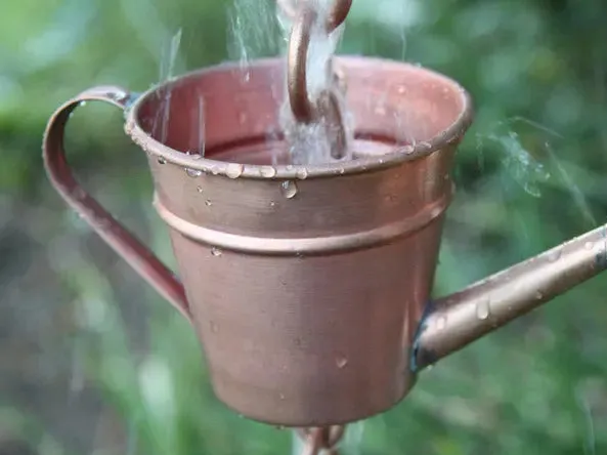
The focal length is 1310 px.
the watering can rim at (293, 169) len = 8.8 centimetres
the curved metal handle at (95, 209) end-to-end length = 7.5 centimetres
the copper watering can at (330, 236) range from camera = 34.3 centimetres
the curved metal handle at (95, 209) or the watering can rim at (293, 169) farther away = the curved metal handle
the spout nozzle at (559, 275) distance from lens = 36.2 centimetres
